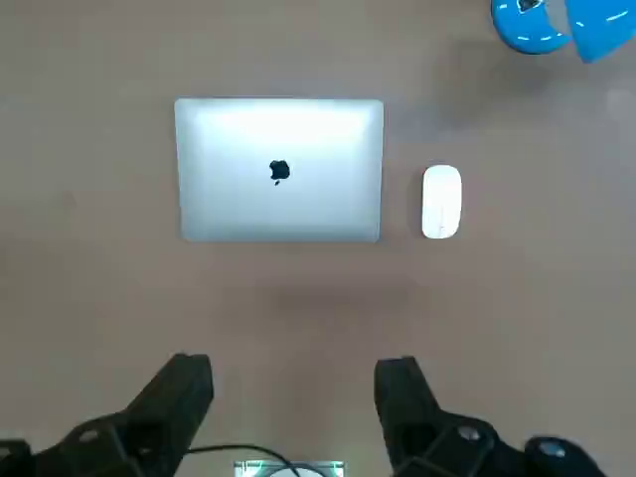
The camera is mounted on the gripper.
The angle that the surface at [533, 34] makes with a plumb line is 84°.
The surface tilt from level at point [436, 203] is 2°.
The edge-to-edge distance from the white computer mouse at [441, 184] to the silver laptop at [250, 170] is 0.061 meters.
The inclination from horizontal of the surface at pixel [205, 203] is 3°.
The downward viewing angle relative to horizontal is 78°.
